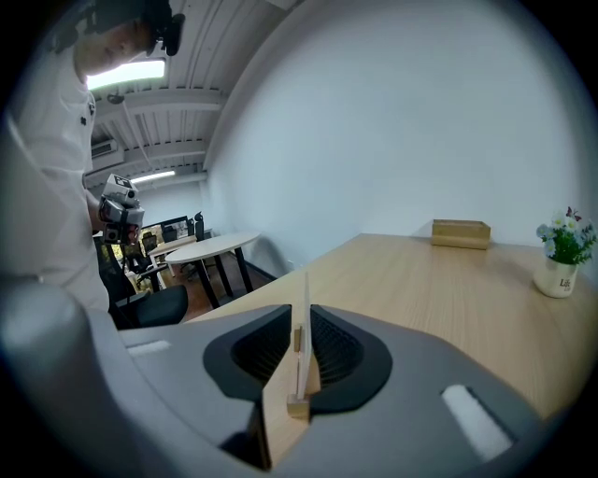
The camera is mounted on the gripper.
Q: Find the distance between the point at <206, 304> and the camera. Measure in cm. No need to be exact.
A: Around 159 cm.
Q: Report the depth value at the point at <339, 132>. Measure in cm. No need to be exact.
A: 66 cm, roughly.
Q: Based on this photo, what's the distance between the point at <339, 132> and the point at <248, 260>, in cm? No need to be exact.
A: About 238 cm, straight-line.
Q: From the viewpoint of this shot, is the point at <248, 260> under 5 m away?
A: Yes
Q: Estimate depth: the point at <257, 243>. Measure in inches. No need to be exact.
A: Estimated at 75 in.
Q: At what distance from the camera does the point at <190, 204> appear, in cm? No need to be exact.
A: Close to 433 cm.
